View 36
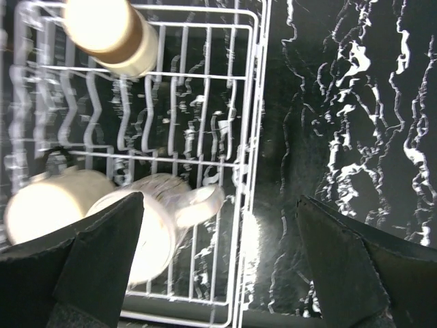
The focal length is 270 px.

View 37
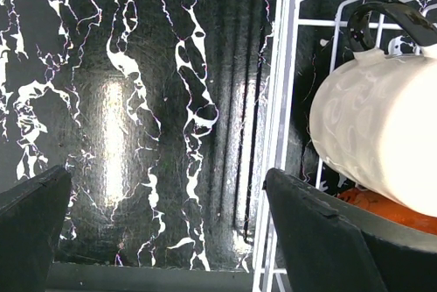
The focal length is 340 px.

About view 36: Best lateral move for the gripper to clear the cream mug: right.
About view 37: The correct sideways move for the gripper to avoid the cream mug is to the left.
